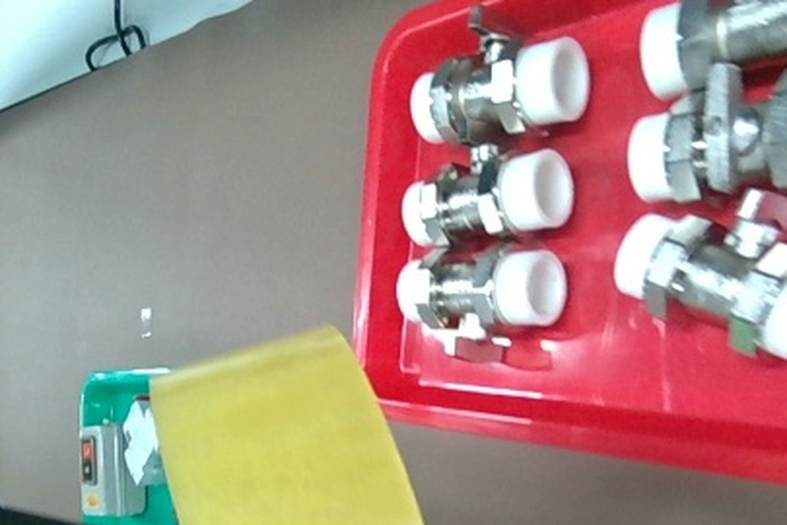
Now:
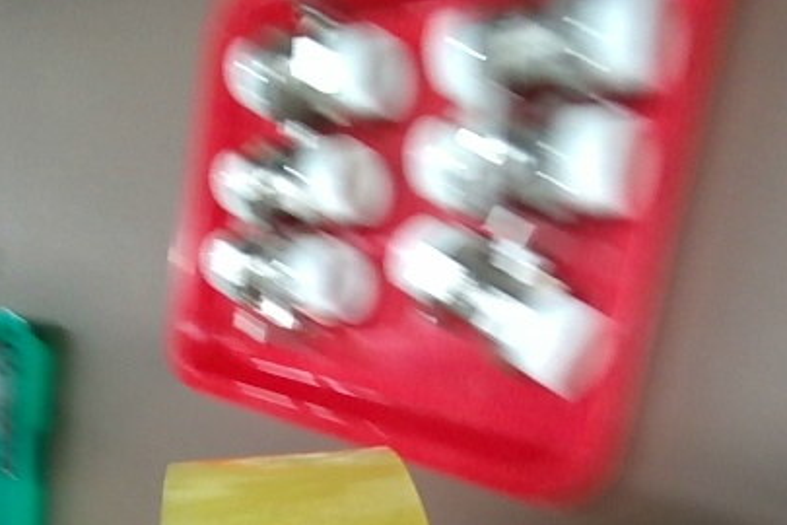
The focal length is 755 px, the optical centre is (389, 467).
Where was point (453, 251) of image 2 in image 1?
[680, 238]
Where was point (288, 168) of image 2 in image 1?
[476, 186]
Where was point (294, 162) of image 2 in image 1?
[482, 180]
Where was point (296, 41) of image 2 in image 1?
[478, 66]
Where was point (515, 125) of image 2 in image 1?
[743, 102]
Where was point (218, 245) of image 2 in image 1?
[402, 274]
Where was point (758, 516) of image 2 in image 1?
out of view
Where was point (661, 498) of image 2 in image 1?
out of view
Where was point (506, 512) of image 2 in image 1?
[751, 499]
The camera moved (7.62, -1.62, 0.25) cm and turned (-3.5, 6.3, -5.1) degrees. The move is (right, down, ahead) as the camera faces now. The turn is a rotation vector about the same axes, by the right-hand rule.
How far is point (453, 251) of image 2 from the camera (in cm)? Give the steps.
Same point in image 1: (680, 238)
Lens distortion: small
Corrected for the turn = (680, 238) rotated by (3.5, -6.3, 5.1) degrees = (613, 219)
Disparity in x = 613 − 453 = 160 px
Pixels from centre = 613 − 389 = 224 px
Depth = (focal length × move right − pixels from centre × move ahead) / disparity = (755 × 7.62 − 224 × 0.25) / 160 = (5753.1 − 56) / 160 = 5697.1 / 160 = 35.6 cm
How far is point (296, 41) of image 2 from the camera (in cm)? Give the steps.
Same point in image 1: (478, 66)
Lens distortion: small
Corrected for the turn = (478, 66) rotated by (3.5, -6.3, 5.1) degrees = (434, 15)
Disparity in x = 434 − 296 = 138 px
Pixels from centre = 434 − 389 = 45 px
Depth = (focal length × move right − pixels from centre × move ahead) / disparity = (755 × 7.62 − 45 × 0.25) / 138 = (5753.1 − 11.25) / 138 = 5741.85 / 138 = 41.6 cm
